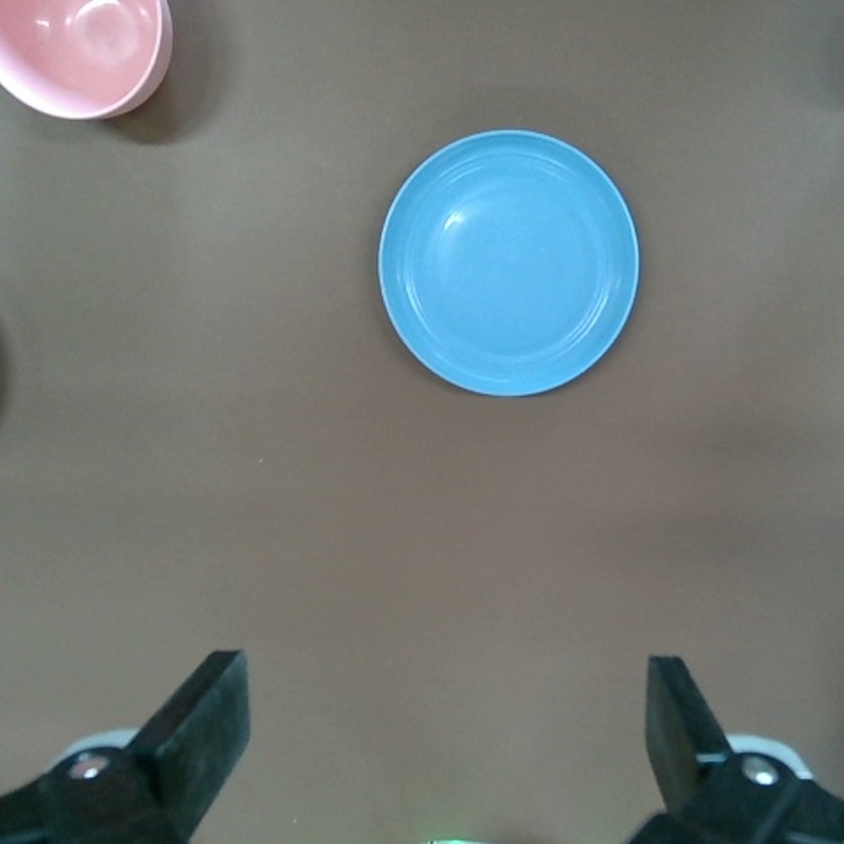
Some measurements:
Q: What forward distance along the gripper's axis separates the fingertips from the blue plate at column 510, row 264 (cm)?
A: about 39.3 cm
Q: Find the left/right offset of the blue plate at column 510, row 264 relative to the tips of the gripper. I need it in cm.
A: 2.4 cm right
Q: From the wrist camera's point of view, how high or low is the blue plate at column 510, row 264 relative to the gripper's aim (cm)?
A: 14.2 cm up
